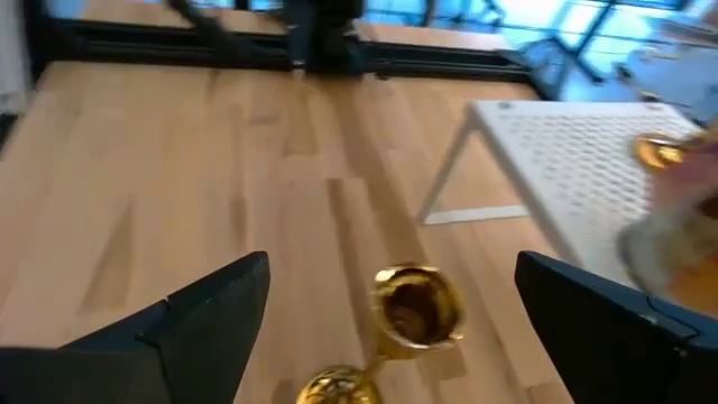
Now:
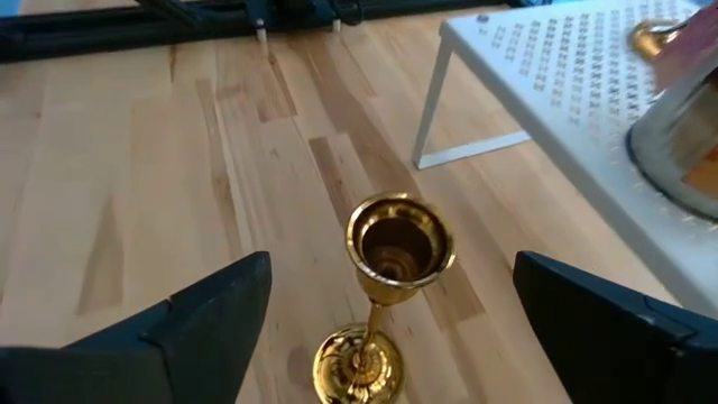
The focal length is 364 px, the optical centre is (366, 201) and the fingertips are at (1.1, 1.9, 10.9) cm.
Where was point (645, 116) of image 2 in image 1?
[638, 221]
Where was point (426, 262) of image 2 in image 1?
[436, 328]
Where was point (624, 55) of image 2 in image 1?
[625, 160]
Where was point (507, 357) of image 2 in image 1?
out of view
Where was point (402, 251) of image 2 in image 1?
[416, 314]
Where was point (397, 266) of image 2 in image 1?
[408, 326]
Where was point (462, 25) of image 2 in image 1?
[486, 108]
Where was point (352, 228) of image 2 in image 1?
[377, 286]
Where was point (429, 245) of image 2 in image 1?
[441, 314]
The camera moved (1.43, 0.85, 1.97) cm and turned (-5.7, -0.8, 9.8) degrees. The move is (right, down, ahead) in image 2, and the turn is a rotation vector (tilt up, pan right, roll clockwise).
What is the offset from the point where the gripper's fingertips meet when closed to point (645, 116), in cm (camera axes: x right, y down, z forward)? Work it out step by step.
Same point in image 1: (638, 221)
Lens distortion: small, but the point shifts too little to triangulate reliably
Depth ≈ 19.0 cm
Right of the camera ≈ 14.8 cm
Down from the camera ≈ -4.5 cm
From the fingertips = (right, down, depth) − fingertips = (14.8, -4.5, 19.0) − (1.1, 1.9, 10.9) = (13.7, -6.4, 8.1) cm
Between the fingers? no
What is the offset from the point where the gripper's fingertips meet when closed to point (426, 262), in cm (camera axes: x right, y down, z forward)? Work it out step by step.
Same point in image 1: (436, 328)
Lens distortion: small
With the camera's turn undone = (436, 328) rotated by (5.7, 0.8, -9.8) degrees = (456, 275)
Disparity in x = 456 − 426 = 30 px
Pixels from centre = 456 − 366 = 90 px
Depth = (focal length × move right − pixels from centre × move ahead) ÷ disparity = (364 × 1.43 − 90 × 1.97) ÷ 30 = (520.52 − 177.3) ÷ 30 = 343.22 ÷ 30 = 11.4 cm
Right of the camera = (x − centre x) × depth ÷ focal length = (426 − 366) × 11.4 ÷ 364 = 1.9 cm
Down from the camera = (y − centre y) × depth ÷ focal length = (262 − 201) × 11.4 ÷ 364 = 1.9 cm
From the fingertips = (right, down, depth) − fingertips = (1.9, 1.9, 11.4) − (1.1, 1.9, 10.9) = (0.8, 0.0, 0.5) cm
Between the fingers? maybe
